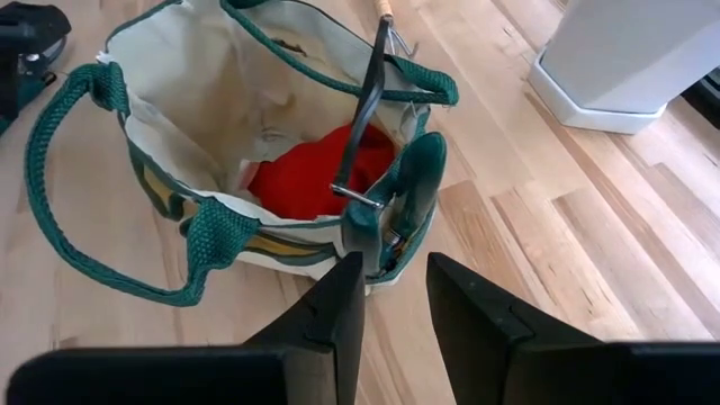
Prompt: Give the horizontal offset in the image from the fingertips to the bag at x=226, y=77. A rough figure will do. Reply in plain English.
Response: That's 11 cm to the left.

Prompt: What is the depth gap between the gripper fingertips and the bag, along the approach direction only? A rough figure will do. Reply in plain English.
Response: Approx. 18 cm.

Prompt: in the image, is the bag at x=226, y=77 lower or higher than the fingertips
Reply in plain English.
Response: In the image, the bag at x=226, y=77 appears higher than the fingertips.

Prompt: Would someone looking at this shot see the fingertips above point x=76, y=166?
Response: No.

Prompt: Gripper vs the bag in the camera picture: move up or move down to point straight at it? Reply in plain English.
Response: Up, in the camera frame.

